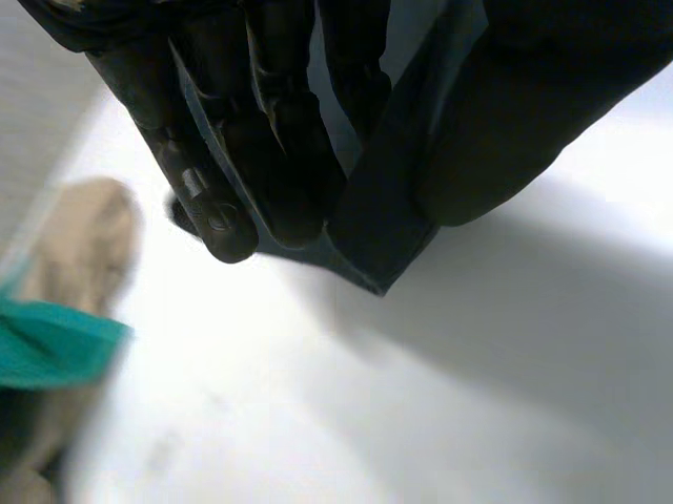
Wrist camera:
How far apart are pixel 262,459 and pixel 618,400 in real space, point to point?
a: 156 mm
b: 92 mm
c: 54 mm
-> a
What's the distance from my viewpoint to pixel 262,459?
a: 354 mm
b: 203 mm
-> b
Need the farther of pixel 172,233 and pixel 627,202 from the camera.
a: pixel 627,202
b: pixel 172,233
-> b
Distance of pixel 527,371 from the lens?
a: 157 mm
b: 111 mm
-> a
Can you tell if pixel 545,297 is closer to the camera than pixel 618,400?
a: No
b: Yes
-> a
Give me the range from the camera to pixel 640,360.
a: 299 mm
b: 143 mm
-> b
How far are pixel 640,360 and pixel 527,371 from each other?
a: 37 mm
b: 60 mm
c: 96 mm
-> a
